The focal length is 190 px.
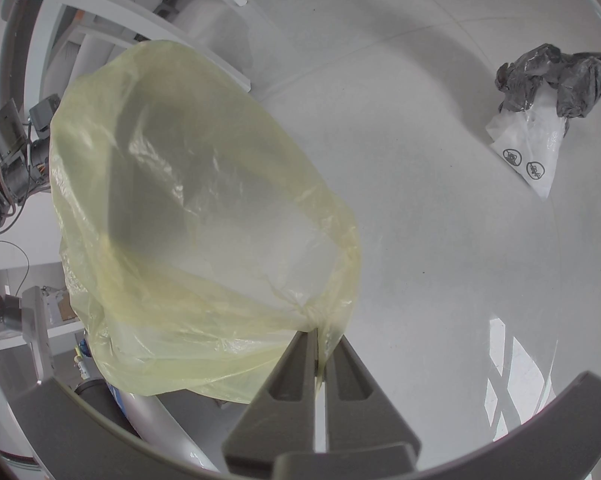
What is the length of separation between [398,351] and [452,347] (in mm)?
79

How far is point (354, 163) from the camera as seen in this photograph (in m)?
0.245

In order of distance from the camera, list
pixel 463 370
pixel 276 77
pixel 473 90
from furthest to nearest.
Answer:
pixel 276 77
pixel 463 370
pixel 473 90

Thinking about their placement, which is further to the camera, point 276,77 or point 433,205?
point 276,77

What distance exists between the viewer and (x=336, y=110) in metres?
0.246

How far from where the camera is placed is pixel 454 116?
0.173m

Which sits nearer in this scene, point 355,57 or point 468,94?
point 468,94

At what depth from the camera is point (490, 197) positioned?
16.8 cm

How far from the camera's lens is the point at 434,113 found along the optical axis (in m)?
0.184

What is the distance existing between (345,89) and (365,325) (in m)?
0.354

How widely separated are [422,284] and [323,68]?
361mm

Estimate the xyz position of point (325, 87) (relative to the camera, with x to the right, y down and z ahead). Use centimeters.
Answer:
(3.5, -23.7, 24.7)

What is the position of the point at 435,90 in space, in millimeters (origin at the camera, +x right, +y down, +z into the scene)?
(178, -199, 177)

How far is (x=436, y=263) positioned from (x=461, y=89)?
0.239 meters

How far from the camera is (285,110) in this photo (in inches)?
11.18

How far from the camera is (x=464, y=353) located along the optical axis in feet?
0.645

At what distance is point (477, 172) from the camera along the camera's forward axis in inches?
6.76

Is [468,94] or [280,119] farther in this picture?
[280,119]

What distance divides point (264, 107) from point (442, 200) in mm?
325

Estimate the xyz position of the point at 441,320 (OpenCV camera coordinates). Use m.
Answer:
(0.187, 0.113, 0.212)

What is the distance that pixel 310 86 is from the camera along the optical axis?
0.847 ft

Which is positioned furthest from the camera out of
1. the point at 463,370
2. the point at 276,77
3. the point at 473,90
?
the point at 276,77

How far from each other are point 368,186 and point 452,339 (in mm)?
248
